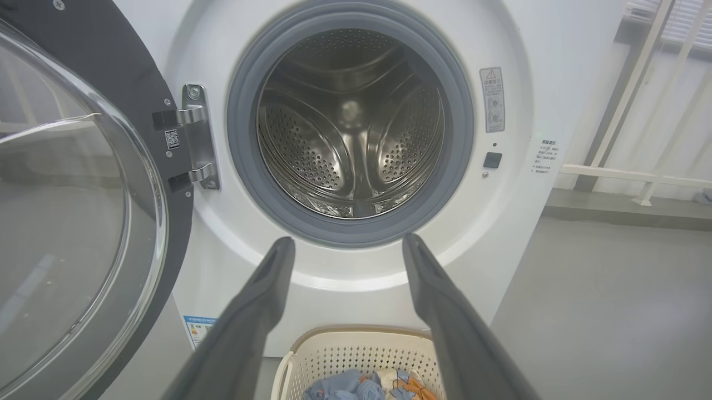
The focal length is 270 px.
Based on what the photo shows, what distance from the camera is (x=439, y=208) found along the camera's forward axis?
1.379 ft

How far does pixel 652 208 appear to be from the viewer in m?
1.311

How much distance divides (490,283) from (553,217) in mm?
1122

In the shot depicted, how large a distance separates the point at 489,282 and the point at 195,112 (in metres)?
0.513

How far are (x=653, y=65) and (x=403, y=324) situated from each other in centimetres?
161.1

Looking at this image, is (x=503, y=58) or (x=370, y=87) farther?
(x=370, y=87)

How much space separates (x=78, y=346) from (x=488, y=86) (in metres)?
0.506

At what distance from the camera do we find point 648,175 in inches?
51.27

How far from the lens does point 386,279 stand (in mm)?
477

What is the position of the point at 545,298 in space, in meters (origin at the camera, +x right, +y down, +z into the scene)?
(0.575, 0.257, 0.822)

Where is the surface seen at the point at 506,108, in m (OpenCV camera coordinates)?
(0.197, -0.140, 0.355)

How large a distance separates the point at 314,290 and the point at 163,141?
1.006ft

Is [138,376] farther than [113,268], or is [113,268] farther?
[138,376]

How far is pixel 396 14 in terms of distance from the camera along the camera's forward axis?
0.304 meters

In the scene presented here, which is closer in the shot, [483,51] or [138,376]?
[483,51]

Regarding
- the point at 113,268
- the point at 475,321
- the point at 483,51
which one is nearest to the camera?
the point at 475,321

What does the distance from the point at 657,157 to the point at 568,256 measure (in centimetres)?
84.6

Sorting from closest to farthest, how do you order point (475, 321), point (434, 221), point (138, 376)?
point (475, 321) < point (434, 221) < point (138, 376)

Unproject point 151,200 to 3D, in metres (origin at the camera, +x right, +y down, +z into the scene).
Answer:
(-0.175, -0.012, 0.228)

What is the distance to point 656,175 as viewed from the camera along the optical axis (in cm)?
129.3

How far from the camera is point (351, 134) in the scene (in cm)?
69.5

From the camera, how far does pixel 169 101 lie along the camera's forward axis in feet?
0.983

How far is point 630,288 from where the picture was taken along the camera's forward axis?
892 mm
